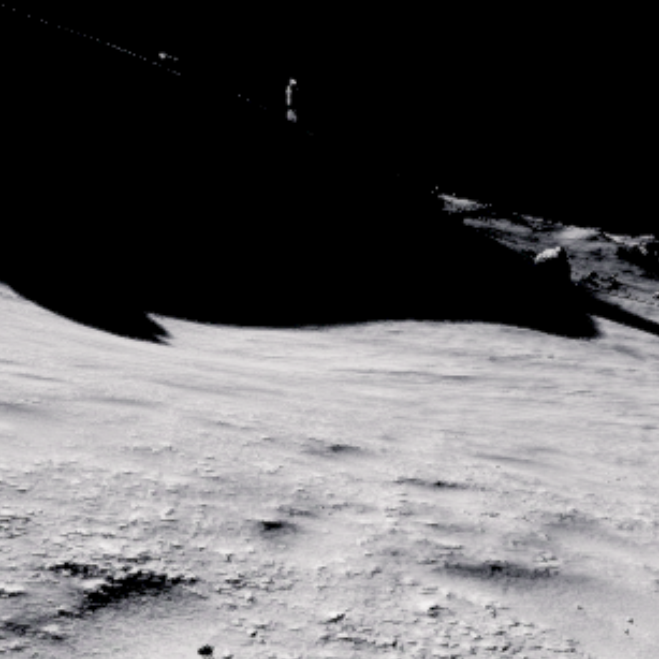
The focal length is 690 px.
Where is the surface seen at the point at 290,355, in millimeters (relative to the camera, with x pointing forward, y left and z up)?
(24816, 1449, -1072)

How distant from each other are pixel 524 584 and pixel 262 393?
21.6 ft

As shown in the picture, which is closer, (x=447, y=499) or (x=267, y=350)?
(x=447, y=499)

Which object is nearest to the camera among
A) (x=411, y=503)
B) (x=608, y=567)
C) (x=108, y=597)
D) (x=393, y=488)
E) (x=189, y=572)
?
(x=108, y=597)

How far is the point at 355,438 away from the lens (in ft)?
24.2

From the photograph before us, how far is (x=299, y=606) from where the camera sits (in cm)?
293

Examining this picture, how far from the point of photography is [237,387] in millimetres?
10259

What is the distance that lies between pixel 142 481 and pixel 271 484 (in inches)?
40.8

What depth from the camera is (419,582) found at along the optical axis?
11.6 feet

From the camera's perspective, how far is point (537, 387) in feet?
74.9

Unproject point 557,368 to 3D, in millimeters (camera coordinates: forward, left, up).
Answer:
(30149, -9373, -1908)

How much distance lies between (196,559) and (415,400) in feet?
38.0

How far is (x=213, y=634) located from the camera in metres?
2.50

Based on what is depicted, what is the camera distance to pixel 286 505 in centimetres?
442

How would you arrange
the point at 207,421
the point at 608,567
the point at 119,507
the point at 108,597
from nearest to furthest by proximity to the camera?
the point at 108,597 → the point at 119,507 → the point at 608,567 → the point at 207,421

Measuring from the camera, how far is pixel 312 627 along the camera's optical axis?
9.01 feet

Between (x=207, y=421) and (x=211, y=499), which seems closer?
(x=211, y=499)

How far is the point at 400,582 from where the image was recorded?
3.48 meters

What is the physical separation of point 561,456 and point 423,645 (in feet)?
22.4

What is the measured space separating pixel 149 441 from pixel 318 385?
892 cm

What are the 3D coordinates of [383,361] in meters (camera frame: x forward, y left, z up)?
(26.14, -1.90, -1.39)

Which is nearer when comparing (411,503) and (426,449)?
(411,503)

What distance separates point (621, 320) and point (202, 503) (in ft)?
217
